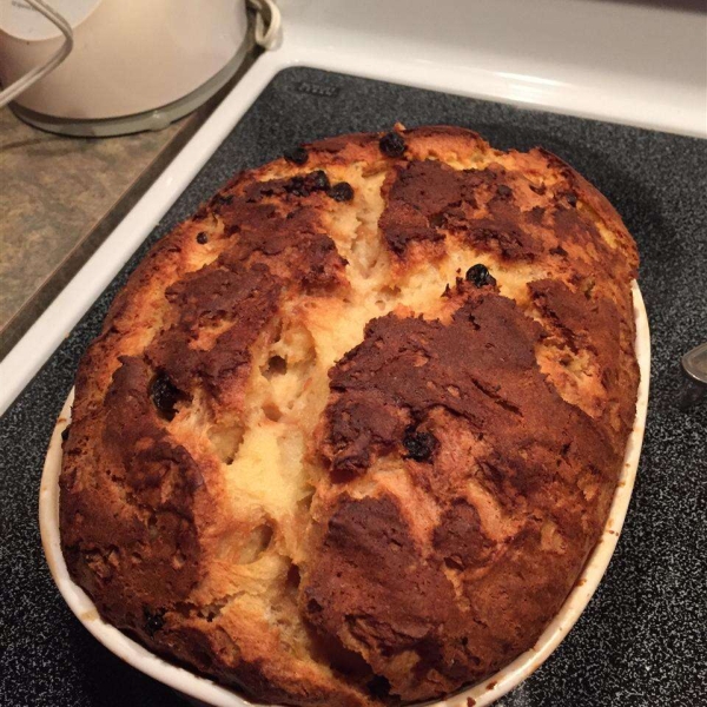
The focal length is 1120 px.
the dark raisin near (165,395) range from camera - 0.386 m
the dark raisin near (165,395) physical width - 0.010 m
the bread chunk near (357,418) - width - 0.182 m
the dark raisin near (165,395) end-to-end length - 0.016 m
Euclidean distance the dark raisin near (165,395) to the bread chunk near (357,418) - 0.070 m
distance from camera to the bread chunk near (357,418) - 0.365 m
